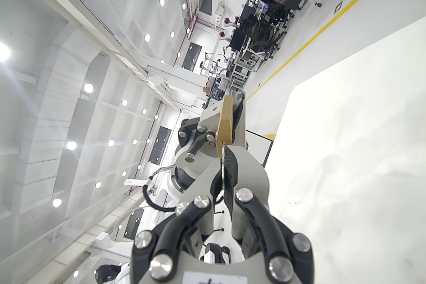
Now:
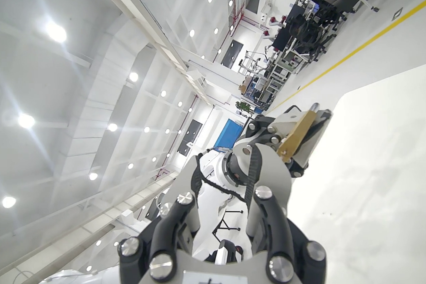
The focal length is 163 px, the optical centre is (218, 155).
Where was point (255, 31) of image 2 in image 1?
[212, 33]
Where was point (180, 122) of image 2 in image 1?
[147, 130]
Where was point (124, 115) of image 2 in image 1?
[82, 130]
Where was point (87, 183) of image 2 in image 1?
[52, 211]
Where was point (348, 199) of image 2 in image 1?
[308, 186]
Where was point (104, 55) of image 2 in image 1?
[52, 68]
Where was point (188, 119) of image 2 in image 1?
[156, 126]
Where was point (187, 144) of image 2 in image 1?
[158, 152]
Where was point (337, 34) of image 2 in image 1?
[287, 31]
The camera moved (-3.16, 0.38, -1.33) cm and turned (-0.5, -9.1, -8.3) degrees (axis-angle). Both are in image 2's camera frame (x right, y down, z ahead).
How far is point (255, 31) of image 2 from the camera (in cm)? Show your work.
Same point in image 1: (212, 33)
Lens distortion: small
With the camera's turn undone = (212, 33) rotated by (0.5, 9.1, 8.3) degrees = (256, 31)
Parallax in x = 256 - 255 = 1 px, too small to triangulate
Estimated depth ~ 626.0 cm
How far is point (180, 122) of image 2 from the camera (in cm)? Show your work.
Same point in image 1: (147, 130)
Lens distortion: small
With the camera's turn undone = (147, 130) rotated by (0.5, 9.1, 8.3) degrees = (180, 122)
Parallax in x = 180 - 180 = 0 px, too small to triangulate
Estimated depth ~ 696.5 cm
